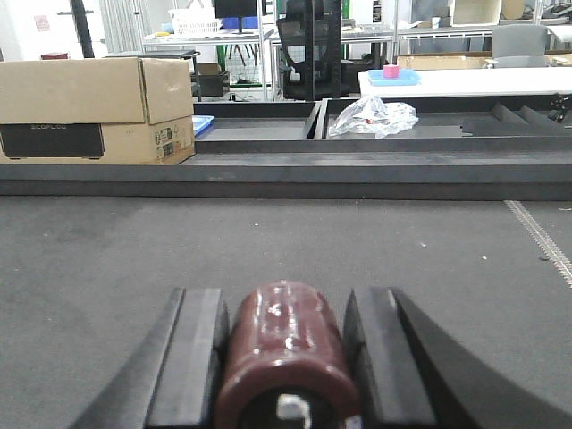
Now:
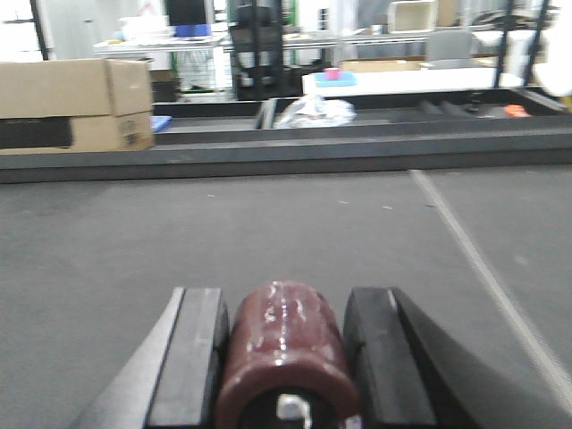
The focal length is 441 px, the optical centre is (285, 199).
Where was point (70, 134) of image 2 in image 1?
[99, 143]
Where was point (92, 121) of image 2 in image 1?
[125, 129]
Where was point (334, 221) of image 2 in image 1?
[411, 269]
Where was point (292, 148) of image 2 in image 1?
[355, 168]
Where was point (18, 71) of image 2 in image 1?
[44, 70]
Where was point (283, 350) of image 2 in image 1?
moved
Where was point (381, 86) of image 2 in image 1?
[447, 86]
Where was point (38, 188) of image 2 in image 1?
[65, 202]
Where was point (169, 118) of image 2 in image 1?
[211, 118]
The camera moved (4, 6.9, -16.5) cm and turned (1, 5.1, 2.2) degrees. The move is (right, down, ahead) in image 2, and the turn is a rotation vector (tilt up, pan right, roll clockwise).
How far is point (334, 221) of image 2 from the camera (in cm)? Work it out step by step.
In image 1: (411, 269)
Lens distortion: small
Corrected for the turn = (411, 269) rotated by (-1, -5.1, -2.2) degrees = (372, 271)
Disparity in y = 271 - 221 = 50 px
Pixels from centre = 271 - 199 = 72 px
Depth = (focal length * move down - pixels from centre * move ahead) / disparity = (441 * 6.9 - 72 * (-16.5)) / 50 = (3042.9 - (-1188)) / 50 = 4230.9 / 50 = 84.6 cm
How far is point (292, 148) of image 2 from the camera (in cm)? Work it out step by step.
In image 1: (355, 168)
Lens distortion: small
Corrected for the turn = (355, 168) rotated by (-1, -5.1, -2.2) degrees = (314, 174)
Disparity in y = 174 - 148 = 26 px
Pixels from centre = 174 - 199 = -25 px
Depth = (focal length * move down - pixels from centre * move ahead) / disparity = (441 * 6.9 - (-25) * (-16.5)) / 26 = (3042.9 - 412.5) / 26 = 2630.4 / 26 = 101.2 cm
